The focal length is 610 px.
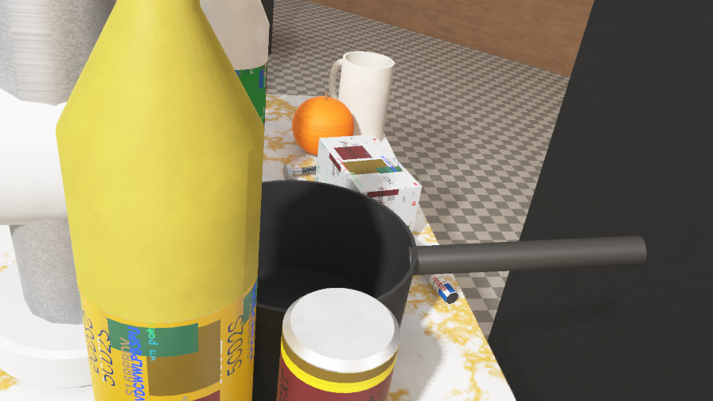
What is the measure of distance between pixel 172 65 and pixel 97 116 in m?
0.035

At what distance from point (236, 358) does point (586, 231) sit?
2.589 ft

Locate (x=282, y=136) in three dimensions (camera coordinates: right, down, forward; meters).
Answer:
(-0.100, -0.086, 0.810)

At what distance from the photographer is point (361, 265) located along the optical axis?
539 mm

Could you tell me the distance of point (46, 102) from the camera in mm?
349

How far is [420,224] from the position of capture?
0.662m

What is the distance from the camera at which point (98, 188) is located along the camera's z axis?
239 mm

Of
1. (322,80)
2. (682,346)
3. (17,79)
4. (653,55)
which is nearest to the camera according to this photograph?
(17,79)

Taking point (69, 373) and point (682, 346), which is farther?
point (682, 346)

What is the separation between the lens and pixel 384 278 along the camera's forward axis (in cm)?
51.6

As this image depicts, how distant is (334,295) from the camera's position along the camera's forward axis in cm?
35.4

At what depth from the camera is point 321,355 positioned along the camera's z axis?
31.2cm

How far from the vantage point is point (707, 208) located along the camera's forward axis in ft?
2.393

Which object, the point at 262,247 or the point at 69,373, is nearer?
the point at 69,373

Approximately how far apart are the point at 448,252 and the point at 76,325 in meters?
0.271

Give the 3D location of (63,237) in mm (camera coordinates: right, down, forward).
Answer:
(-189, 24, 389)

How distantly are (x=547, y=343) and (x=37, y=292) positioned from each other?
89.6 centimetres
